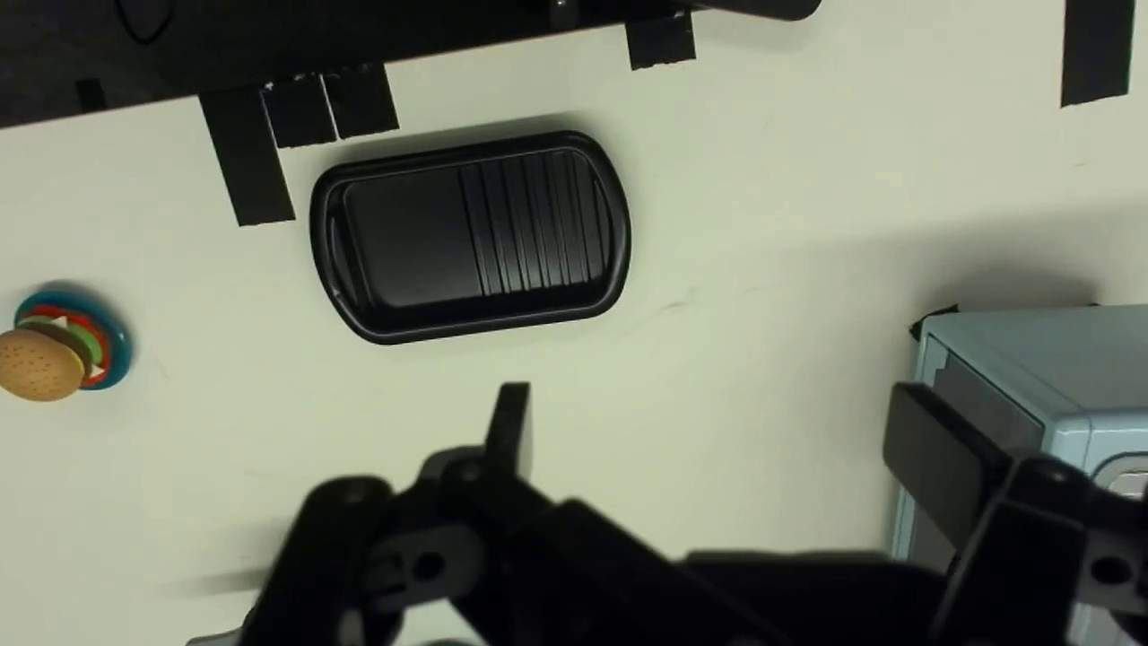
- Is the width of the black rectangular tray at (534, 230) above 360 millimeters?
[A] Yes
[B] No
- B
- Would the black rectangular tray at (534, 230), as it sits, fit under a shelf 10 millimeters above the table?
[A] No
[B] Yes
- A
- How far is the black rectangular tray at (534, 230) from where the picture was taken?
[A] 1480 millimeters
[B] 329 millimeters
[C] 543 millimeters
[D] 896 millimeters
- C
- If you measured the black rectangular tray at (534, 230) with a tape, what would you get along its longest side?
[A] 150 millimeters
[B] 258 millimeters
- B
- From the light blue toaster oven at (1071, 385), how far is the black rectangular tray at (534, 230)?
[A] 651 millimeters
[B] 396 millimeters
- B
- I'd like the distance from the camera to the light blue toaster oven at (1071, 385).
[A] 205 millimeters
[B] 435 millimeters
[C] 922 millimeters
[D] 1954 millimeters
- B
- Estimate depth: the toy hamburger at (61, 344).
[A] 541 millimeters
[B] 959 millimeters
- A
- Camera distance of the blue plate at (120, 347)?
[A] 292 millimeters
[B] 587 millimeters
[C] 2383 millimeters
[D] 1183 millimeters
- B
